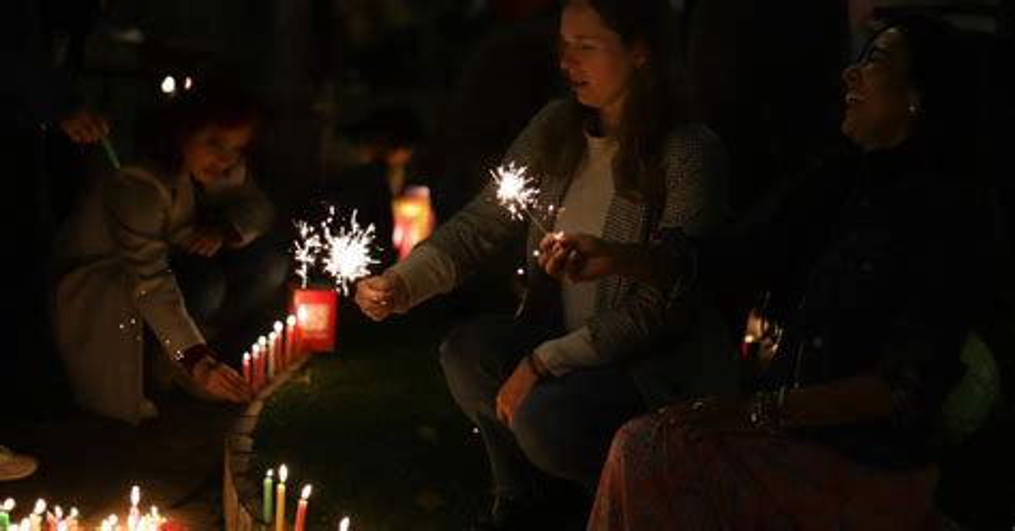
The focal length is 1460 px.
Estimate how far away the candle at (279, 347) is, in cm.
664.8
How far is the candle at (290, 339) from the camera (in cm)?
665.4
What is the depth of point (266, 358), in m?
6.404
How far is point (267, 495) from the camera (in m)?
4.518
